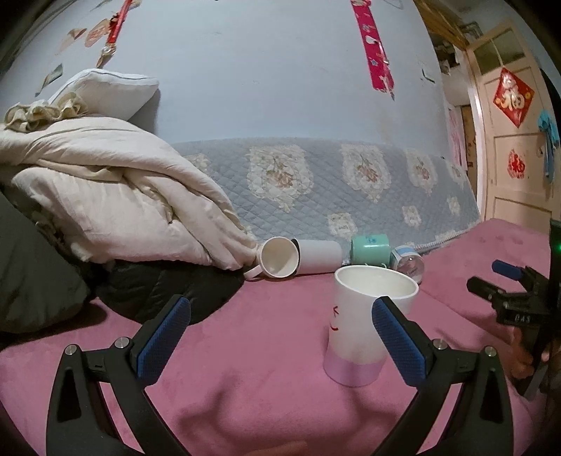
Q: Taking x to grow rightward, would the offset dx = x_centre - x_object for the green cup at pixel <371, 249> be negative or positive?
A: negative
Q: To tow the green cup at pixel <371, 249> further from the centre of the photo, which side of it should the rope be tied to, right or left?
A: right
